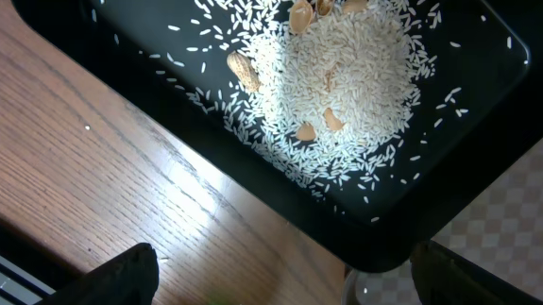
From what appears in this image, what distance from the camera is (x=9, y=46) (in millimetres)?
204

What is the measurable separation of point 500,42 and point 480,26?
0.057 feet

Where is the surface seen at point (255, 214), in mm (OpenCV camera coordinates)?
(-12, 47, 234)

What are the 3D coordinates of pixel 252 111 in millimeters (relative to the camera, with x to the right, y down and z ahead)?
(-13, -27, 207)

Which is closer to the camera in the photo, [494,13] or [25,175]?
[494,13]

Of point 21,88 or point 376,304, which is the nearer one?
point 21,88

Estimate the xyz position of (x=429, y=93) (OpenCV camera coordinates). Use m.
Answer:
(0.104, -0.039, 0.198)

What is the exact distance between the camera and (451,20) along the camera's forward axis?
184 mm

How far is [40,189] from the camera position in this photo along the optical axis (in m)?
0.236

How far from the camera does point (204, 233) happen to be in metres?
0.241

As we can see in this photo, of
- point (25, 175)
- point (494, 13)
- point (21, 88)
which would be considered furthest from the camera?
point (25, 175)

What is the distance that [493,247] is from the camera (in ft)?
0.759

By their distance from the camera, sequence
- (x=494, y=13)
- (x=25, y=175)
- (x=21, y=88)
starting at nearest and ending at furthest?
1. (x=494, y=13)
2. (x=21, y=88)
3. (x=25, y=175)

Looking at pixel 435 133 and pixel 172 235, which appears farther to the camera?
pixel 172 235

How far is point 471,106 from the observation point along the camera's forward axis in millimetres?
199

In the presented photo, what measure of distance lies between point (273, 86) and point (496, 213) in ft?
0.628

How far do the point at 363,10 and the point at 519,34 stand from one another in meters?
0.100

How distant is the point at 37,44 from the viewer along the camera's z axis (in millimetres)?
203

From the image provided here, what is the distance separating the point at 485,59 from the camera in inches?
7.50

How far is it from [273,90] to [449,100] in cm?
11.8

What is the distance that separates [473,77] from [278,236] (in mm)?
177

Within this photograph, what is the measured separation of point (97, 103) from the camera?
0.699ft

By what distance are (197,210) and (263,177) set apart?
64 mm
